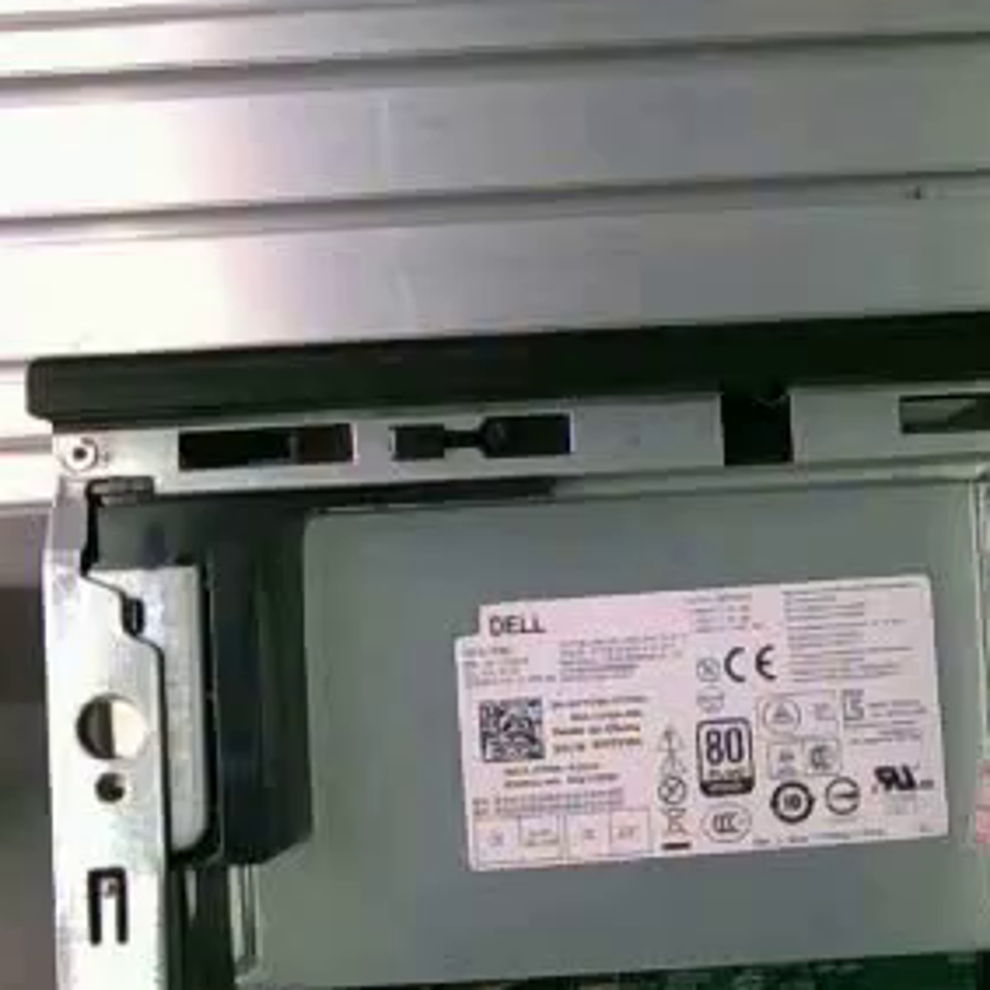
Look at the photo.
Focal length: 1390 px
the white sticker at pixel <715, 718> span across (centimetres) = 4.2
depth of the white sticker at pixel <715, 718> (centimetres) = 22.2
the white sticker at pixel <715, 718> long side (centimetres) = 7.6
